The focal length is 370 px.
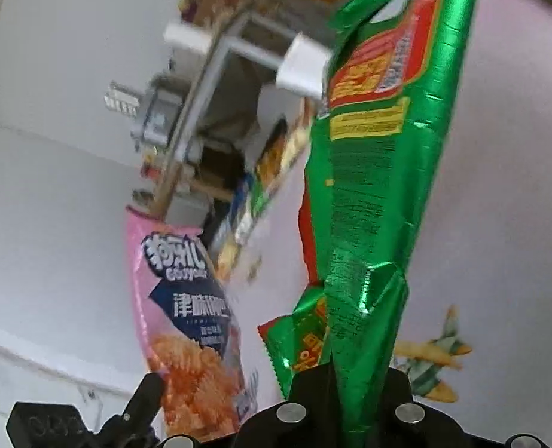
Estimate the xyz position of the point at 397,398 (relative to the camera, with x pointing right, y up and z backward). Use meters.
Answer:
(0.029, -0.044, -0.081)

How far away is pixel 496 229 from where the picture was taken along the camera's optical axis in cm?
15.4

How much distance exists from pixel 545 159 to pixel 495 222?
4.1 centimetres

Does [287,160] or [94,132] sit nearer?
[287,160]

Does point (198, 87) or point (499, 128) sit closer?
point (499, 128)

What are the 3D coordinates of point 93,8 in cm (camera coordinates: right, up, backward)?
(-136.8, 149.7, -202.1)

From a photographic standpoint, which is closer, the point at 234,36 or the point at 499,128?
the point at 499,128

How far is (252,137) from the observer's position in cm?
181.8

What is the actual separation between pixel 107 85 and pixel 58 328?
1716 millimetres

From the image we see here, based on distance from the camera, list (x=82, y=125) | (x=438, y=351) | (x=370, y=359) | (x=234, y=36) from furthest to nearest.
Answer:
1. (x=82, y=125)
2. (x=234, y=36)
3. (x=438, y=351)
4. (x=370, y=359)

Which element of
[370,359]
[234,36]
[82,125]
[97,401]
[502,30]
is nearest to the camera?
[370,359]

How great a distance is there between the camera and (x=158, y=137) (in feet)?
4.592

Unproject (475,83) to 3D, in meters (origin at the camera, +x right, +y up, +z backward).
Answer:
(0.128, 0.098, -0.205)

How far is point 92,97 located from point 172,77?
155.0cm

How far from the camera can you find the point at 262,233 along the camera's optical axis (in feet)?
1.943

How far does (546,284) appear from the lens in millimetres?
117

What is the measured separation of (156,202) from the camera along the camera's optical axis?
3.865 ft

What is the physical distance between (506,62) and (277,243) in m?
0.378

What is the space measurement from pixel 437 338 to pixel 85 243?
2546 millimetres

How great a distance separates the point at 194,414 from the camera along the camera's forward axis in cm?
24.5

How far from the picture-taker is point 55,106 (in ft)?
8.272

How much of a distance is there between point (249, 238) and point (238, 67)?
1642 mm

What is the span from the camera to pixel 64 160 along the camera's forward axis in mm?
2627
